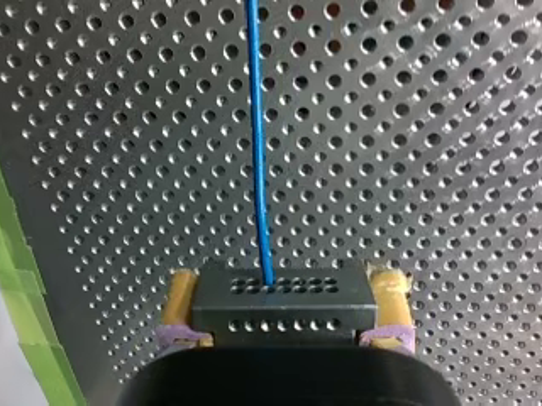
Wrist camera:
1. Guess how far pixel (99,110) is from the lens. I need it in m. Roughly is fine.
0.34 m
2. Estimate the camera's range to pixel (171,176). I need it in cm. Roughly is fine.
36 cm
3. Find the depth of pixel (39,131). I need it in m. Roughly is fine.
0.35 m
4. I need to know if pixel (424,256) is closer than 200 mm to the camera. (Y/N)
N
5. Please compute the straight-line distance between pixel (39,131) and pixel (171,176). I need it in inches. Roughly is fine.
4 in
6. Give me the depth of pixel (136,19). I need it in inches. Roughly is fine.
12 in
